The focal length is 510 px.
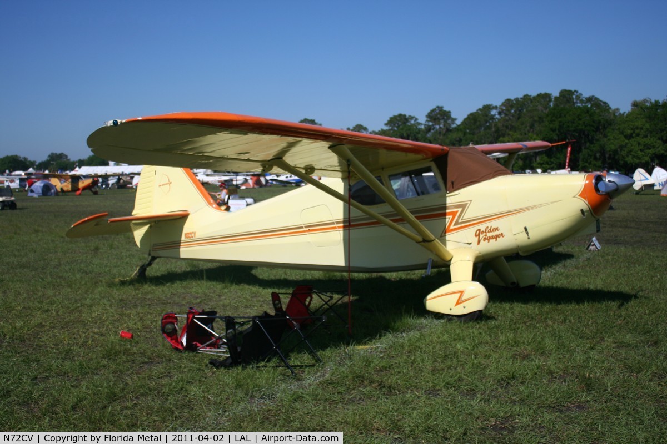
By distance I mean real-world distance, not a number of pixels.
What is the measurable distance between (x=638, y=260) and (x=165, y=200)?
864 cm

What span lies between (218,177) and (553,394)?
46.0 m

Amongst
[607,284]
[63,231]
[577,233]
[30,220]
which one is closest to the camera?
[577,233]

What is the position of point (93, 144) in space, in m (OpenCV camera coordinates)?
(-1.99, -0.65, 4.22)

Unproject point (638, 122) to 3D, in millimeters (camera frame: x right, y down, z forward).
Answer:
(38729, -12651, 64562)

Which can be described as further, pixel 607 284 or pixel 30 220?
pixel 30 220

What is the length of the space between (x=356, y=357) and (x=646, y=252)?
8.38 m

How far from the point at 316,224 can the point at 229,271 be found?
2.76 m

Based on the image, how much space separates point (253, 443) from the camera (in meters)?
3.23

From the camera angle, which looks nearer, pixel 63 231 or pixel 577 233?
pixel 577 233

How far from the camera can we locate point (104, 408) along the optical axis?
12.2 ft

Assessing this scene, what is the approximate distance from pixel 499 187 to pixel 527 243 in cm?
73

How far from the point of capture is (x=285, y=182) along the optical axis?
6100 cm

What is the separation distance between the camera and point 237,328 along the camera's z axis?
5.86 m

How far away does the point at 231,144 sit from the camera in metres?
4.92

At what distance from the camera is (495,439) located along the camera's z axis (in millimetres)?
3176

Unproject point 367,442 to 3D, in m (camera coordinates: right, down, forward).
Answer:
(0.21, 1.38, 3.17)

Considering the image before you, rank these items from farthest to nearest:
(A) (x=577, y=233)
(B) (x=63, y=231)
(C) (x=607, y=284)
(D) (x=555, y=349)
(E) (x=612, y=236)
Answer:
1. (B) (x=63, y=231)
2. (E) (x=612, y=236)
3. (C) (x=607, y=284)
4. (A) (x=577, y=233)
5. (D) (x=555, y=349)

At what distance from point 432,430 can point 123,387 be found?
2.45 m

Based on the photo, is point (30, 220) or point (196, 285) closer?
point (196, 285)

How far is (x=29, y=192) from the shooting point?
4781 centimetres

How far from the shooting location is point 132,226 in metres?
8.30

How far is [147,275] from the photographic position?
9.00 meters
